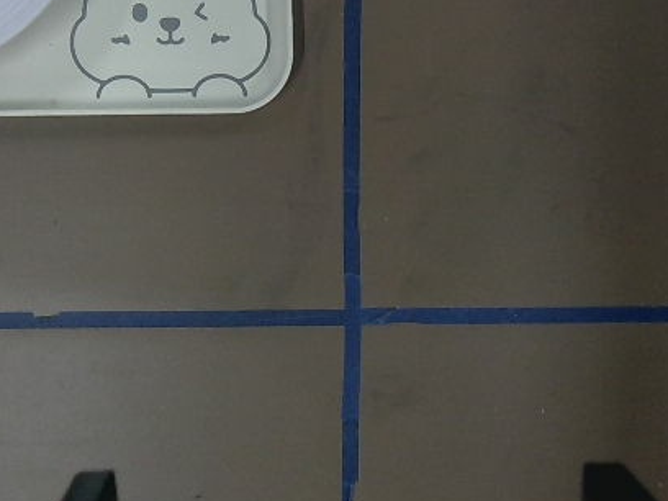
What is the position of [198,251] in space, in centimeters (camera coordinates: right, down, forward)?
(-8.0, 0.1, 45.0)

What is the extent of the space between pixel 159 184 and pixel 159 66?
69mm

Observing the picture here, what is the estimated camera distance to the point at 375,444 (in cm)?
47.6

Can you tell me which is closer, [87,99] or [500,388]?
[87,99]

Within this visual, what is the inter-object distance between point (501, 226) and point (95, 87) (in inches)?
10.03

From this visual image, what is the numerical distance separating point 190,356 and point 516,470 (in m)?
0.213

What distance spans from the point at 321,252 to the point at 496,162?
0.118m

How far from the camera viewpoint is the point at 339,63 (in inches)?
17.54

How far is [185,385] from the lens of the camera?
1.503 ft

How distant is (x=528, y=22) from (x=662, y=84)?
90mm

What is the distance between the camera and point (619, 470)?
14.6 centimetres

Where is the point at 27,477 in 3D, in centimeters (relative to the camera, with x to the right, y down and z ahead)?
(-18.3, 13.5, 45.1)

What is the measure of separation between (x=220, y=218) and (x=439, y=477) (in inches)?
8.22

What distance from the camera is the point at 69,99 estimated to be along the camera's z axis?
1.408ft

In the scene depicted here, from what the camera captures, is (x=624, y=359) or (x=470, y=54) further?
(x=624, y=359)

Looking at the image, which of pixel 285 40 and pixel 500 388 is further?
pixel 500 388

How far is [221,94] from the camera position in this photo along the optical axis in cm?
43.9

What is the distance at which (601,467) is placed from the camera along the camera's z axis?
0.148 metres

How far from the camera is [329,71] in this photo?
446 mm

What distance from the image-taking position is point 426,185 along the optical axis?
1.508ft

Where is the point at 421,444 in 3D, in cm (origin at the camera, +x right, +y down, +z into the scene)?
(5.3, 11.9, 47.8)
